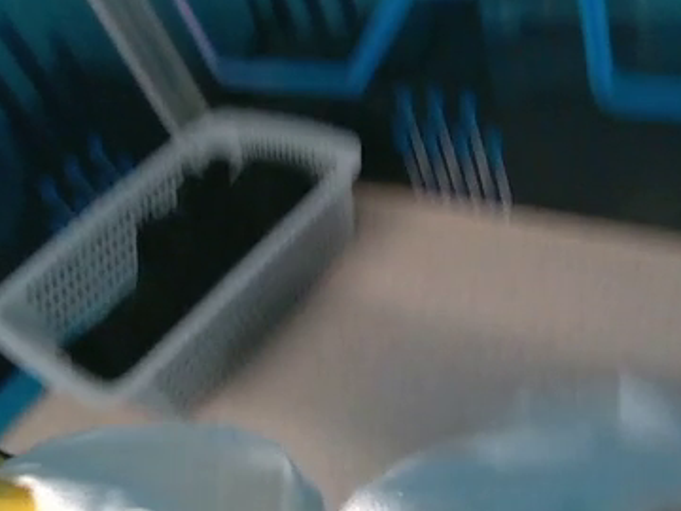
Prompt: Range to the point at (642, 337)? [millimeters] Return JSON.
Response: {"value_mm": 577}

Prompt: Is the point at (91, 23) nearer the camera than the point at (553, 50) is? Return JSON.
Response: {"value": false}

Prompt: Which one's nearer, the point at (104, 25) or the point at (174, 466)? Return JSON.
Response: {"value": "point at (174, 466)"}

